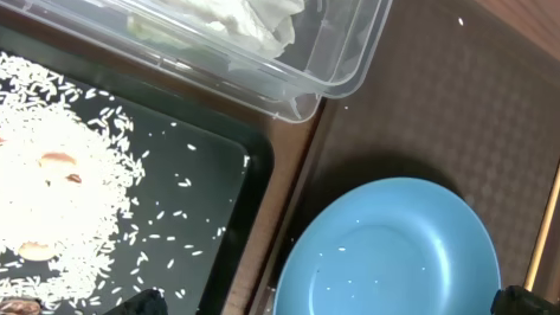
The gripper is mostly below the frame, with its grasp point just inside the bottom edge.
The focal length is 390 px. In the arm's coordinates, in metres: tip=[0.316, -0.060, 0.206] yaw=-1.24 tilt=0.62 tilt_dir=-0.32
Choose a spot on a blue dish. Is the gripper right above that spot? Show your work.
Blue dish: pixel (390, 281)
Where the gripper would land: (215, 223)
Error right in the image: about 0.148 m
Error up in the image: about -0.054 m
Image right, in the arm's axes = (cos(yaw), sin(yaw)) = (cos(-1.24), sin(-1.24)) = (0.325, -0.946)
Image up, in the arm's axes = (-sin(yaw), cos(yaw)) = (0.946, 0.325)
Move = error right * image right + error up * image up = 0.148 * (0.325, -0.946) + (-0.054) * (0.946, 0.325) = (-0.003, -0.158) m
Target = tip + move = (0.316, -0.060) + (-0.003, -0.158) = (0.313, -0.218) m
Length of the move = sqrt((-0.003)^2 + (-0.158)^2) = 0.158 m
Lined up (within 0.02 m)? 0.158 >= 0.02, so no
